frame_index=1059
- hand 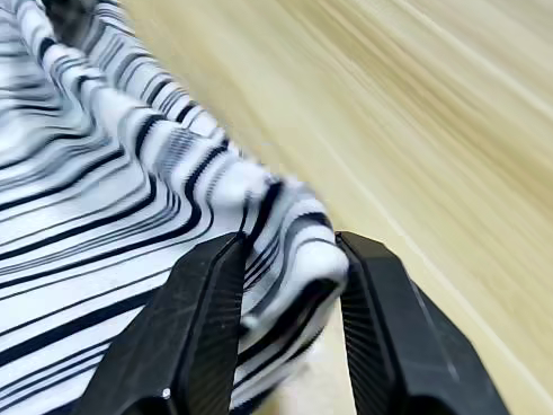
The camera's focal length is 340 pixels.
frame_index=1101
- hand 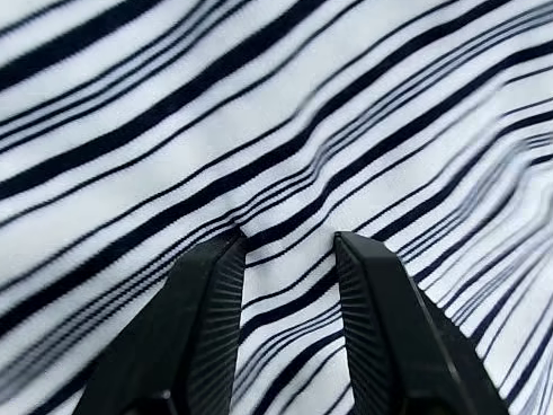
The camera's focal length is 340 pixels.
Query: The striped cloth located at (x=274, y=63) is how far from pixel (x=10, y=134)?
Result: 6.2 cm
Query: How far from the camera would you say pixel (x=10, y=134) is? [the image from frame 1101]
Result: 7.7 cm
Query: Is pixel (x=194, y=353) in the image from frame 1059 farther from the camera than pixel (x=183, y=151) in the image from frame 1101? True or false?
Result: False
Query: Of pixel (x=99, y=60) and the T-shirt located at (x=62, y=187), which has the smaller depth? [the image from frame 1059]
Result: The T-shirt located at (x=62, y=187)
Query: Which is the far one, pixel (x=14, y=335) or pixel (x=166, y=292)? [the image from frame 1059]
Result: Pixel (x=14, y=335)
